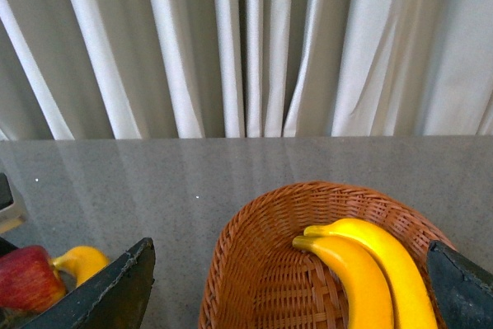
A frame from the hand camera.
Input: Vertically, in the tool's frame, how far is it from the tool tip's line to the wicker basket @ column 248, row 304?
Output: down: 8.1 inches
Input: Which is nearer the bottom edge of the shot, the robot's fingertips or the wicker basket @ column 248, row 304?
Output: the wicker basket @ column 248, row 304
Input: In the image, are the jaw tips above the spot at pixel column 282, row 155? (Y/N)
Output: N
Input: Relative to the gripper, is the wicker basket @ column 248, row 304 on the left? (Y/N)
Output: Y
